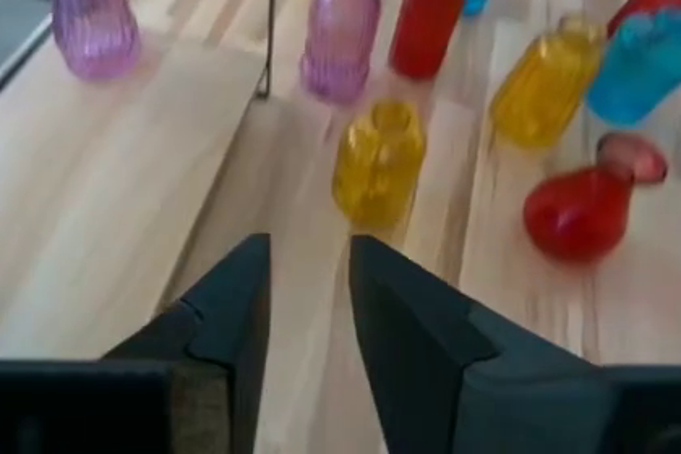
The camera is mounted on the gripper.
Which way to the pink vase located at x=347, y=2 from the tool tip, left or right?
Right.
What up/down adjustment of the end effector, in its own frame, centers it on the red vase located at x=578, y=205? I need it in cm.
The up/down offset of the red vase located at x=578, y=205 from the tool axis, in gripper coordinates, is 9.3 centimeters down.
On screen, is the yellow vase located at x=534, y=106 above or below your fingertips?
The yellow vase located at x=534, y=106 appears above the fingertips in the photo.
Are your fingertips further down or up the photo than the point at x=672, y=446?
The fingertips are further up in the photo.
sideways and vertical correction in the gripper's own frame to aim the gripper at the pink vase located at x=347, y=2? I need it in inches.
It's 2.0 inches to the right and 1.4 inches up in the gripper's frame.
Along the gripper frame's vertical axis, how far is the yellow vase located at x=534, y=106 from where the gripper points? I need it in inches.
Move the gripper 1.8 inches down.
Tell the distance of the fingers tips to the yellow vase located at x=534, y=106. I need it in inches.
It's 15.5 inches.
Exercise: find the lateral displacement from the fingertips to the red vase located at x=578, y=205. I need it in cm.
Estimate: 20.2 centimeters to the right.
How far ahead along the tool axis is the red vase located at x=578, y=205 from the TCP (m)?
I'd say 0.234 meters.
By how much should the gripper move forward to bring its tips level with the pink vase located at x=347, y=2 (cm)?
That'd be 34.7 centimeters.
